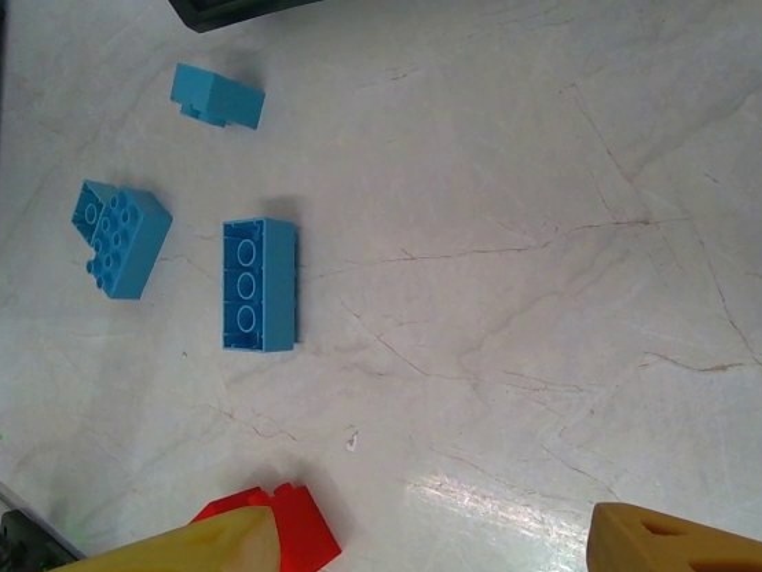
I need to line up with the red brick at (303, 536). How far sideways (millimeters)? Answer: 58 millimeters to the left to line up with the red brick at (303, 536).
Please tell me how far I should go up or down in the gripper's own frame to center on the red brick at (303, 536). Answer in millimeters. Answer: The gripper's vertical error to the red brick at (303, 536), expressed in its own frame, is 126 millimeters down.
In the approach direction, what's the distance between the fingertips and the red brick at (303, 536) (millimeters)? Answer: It's 117 millimeters.
